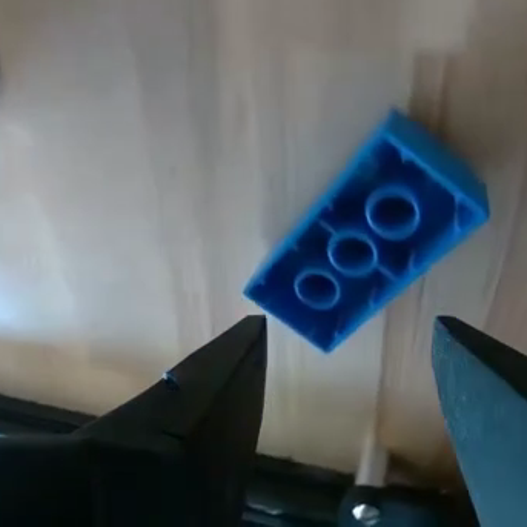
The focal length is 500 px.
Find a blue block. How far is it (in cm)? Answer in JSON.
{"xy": [403, 205], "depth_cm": 12.3}
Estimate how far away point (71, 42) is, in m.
0.140
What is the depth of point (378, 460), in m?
0.197
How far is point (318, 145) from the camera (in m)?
0.140
